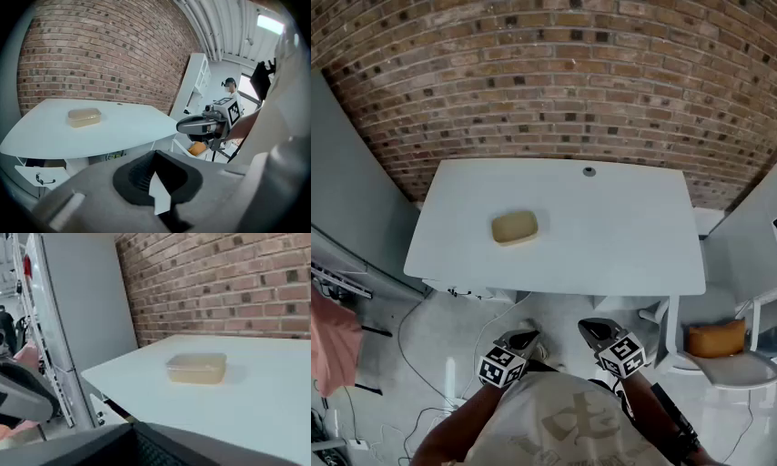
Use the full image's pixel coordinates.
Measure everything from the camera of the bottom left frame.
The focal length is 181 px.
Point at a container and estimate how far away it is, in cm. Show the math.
Pixel: (197, 370)
Opposite edges: (167, 369), (225, 369)
Span in the image = 225 - 167 = 58 px
True span ≈ 15.4 cm
Distance = focal length × true span / span in the image = 181 × 15.4 / 58 = 48.1 cm
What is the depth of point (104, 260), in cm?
114.5
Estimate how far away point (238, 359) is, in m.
0.535
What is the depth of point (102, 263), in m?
1.142
